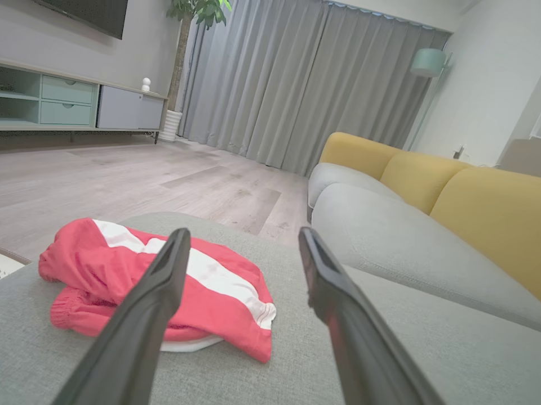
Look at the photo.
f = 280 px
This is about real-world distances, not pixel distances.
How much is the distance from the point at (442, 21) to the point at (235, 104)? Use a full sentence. The segment joining the point at (442, 21) and the point at (235, 104) has a length of 2.41 m.
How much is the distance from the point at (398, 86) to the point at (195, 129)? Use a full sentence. The segment joining the point at (398, 86) and the point at (195, 129) has a length of 2.52 m.
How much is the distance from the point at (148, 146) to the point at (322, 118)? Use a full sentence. The segment joining the point at (148, 146) and the point at (322, 118) has a length of 2.09 m.
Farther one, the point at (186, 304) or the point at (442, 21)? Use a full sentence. When the point at (186, 304) and the point at (442, 21) are compared by camera distance, the farther is the point at (442, 21).
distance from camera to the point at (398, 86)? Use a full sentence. The distance between the lens and the point at (398, 86) is 3.33 m.
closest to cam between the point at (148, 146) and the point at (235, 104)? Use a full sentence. In the depth comparison of the point at (148, 146) and the point at (235, 104), the closer one is the point at (148, 146).
